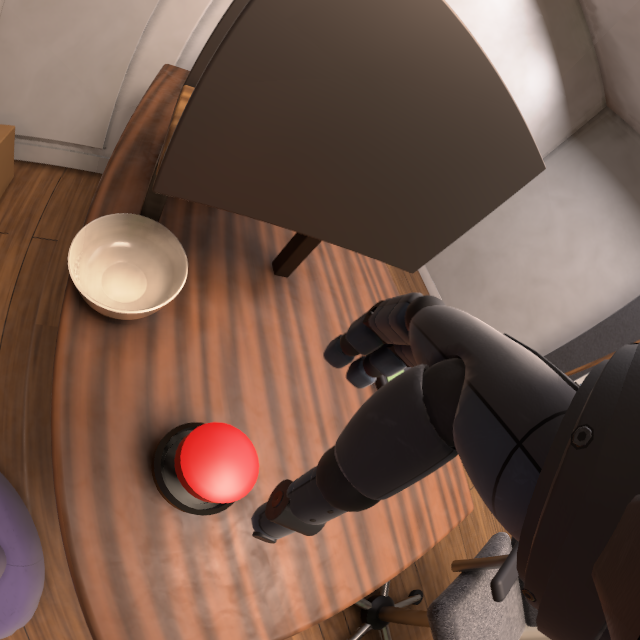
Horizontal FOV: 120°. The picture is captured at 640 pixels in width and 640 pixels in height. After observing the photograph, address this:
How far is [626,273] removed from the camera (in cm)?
147.1

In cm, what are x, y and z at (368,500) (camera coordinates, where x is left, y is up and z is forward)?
(-1.4, -5.2, 7.6)

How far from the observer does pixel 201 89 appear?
0.138m

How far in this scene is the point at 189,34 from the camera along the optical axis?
0.790 meters

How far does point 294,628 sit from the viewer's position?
22.9 centimetres

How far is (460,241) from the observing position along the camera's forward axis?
8.846ft

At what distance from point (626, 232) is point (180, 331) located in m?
2.863

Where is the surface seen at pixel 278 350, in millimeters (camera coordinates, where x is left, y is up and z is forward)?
(61, -45, 444)

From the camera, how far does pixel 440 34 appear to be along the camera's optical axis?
127 millimetres

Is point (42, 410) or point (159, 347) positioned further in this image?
point (42, 410)

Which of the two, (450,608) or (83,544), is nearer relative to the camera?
(83,544)

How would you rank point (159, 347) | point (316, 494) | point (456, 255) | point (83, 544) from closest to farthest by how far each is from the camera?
point (316, 494) < point (83, 544) < point (159, 347) < point (456, 255)

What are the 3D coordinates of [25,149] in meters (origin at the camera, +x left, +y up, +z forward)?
(1.483, 0.858, 0.852)

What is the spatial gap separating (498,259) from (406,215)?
261.2cm

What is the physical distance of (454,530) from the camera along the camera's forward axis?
4.843 ft

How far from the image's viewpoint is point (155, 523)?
0.227 metres

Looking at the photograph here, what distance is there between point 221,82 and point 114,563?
1.306 ft

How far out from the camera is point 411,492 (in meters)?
0.453

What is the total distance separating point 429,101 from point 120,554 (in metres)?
0.471

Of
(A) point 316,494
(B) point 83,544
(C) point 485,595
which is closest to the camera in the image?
(A) point 316,494

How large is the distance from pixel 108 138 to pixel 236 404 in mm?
1544

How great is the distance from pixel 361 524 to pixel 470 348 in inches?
16.19

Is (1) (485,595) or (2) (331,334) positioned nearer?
(2) (331,334)
